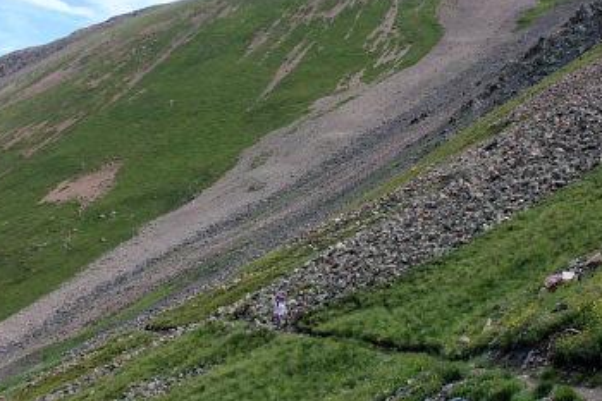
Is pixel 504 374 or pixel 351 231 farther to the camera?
pixel 351 231

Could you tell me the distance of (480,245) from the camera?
33823 millimetres

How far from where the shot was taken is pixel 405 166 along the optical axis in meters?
70.0

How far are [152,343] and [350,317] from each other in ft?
56.5

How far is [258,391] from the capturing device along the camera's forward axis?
94.3 ft

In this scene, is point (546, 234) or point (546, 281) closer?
point (546, 281)

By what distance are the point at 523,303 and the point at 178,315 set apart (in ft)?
98.5

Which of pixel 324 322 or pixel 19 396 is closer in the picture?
pixel 324 322

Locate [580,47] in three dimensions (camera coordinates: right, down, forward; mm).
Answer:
(34421, -18886, 78494)

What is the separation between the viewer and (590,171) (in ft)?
118

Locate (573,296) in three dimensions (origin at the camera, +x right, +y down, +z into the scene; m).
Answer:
(8.79, 3.12, 20.59)

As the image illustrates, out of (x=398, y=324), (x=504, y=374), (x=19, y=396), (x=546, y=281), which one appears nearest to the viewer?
(x=504, y=374)

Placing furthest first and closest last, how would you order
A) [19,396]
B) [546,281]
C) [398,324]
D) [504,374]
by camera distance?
[19,396] > [398,324] > [546,281] > [504,374]

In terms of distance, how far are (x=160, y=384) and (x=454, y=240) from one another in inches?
724

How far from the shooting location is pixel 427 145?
7495cm

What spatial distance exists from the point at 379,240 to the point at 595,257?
56.9ft

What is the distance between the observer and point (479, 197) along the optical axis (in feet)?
130

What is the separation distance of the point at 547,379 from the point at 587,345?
1433 millimetres

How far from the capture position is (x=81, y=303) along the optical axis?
2820 inches

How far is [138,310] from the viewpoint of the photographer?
191ft

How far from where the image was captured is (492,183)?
134ft

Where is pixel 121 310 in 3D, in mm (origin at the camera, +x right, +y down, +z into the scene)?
(-18017, 11035, 61768)

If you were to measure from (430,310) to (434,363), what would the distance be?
6422 millimetres
